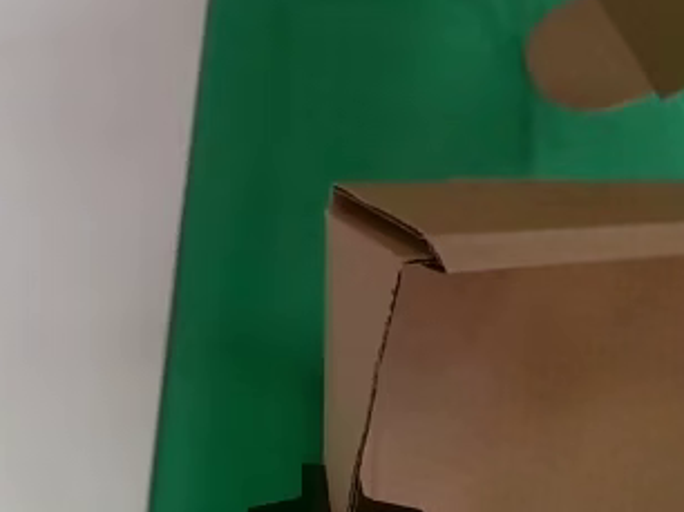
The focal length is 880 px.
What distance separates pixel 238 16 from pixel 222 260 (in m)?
0.081

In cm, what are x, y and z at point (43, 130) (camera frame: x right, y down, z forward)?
(-9.0, -3.8, 25.8)

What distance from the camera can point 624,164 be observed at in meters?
0.336

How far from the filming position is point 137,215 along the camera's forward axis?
0.879ft

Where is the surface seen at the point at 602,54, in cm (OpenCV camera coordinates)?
(9.3, -7.2, 31.3)

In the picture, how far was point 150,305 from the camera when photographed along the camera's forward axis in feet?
0.878

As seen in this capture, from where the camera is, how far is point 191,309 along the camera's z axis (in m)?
0.270

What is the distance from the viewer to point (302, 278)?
284 millimetres

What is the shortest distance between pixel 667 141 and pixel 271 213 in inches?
6.47

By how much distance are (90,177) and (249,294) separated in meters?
0.061

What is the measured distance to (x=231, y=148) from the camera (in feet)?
0.916

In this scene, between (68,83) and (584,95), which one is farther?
(584,95)

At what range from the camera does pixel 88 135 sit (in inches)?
10.38

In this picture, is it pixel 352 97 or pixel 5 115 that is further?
pixel 352 97

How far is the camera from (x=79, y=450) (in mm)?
256

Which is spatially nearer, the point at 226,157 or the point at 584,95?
the point at 226,157

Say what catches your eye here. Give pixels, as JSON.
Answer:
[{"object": "box", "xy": [660, 401]}]

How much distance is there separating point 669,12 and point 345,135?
0.374 ft
